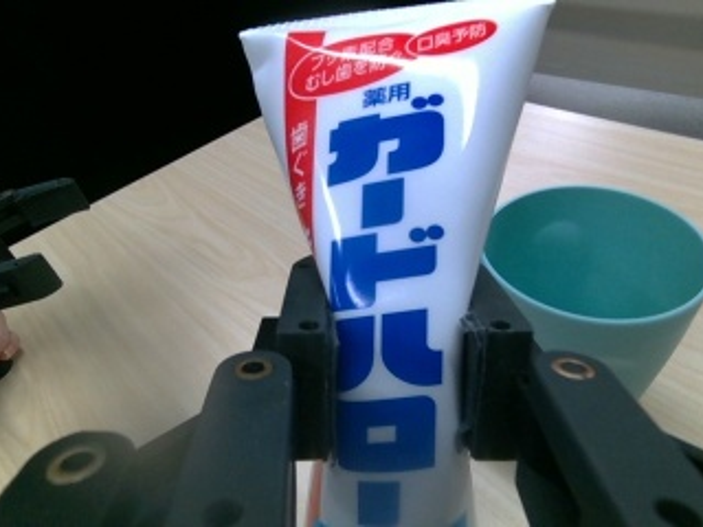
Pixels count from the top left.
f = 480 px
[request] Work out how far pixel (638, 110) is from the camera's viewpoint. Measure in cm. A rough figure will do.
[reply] 137 cm from the camera.
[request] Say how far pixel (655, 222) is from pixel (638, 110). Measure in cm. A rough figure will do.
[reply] The distance is about 141 cm.
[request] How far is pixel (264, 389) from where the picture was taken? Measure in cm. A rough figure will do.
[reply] Pixel (264, 389) sits about 6 cm away.
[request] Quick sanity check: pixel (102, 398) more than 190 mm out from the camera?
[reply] yes
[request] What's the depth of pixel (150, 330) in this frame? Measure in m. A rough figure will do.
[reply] That's 0.34 m.
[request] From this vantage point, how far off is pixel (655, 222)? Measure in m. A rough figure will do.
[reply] Around 0.21 m.
